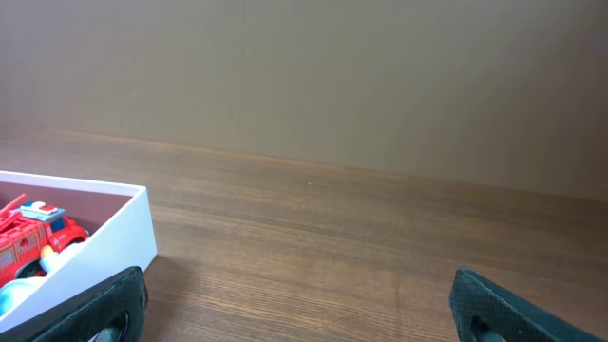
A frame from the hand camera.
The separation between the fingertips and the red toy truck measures 12.4 inches.
